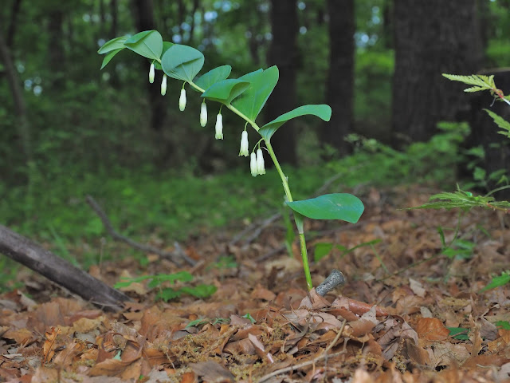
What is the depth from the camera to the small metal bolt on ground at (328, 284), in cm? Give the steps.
Edge pixels: (342, 272), (319, 295)
Real size across the view ≈ 11.9 cm
Apparent size = √((342 − 319)² + (295 − 272)²) = 33 px
Focal length ≈ 480 px
Depth = focal length × real size / apparent size = 480 × 11.9 / 33 = 173.1 cm
